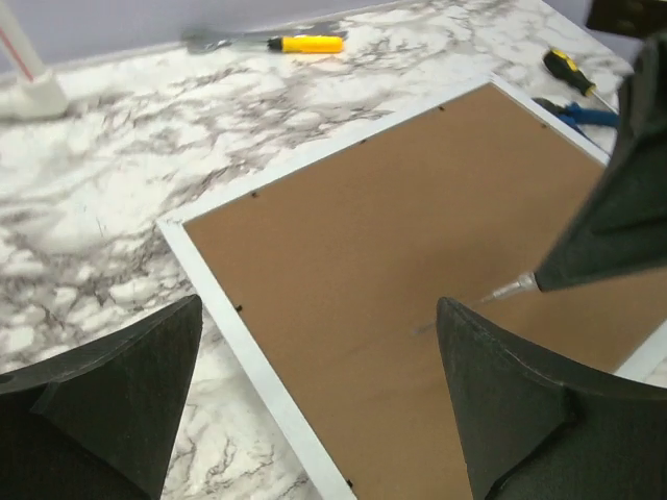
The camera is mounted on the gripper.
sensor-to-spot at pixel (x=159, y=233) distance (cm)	38.2
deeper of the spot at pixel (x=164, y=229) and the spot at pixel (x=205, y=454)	spot at pixel (x=164, y=229)
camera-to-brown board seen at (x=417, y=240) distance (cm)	37.5
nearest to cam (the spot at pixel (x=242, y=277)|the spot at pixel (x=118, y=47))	spot at pixel (x=242, y=277)
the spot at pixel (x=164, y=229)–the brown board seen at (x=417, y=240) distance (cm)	22.5
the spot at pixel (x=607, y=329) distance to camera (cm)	33.7
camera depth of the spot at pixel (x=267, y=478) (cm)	28.1
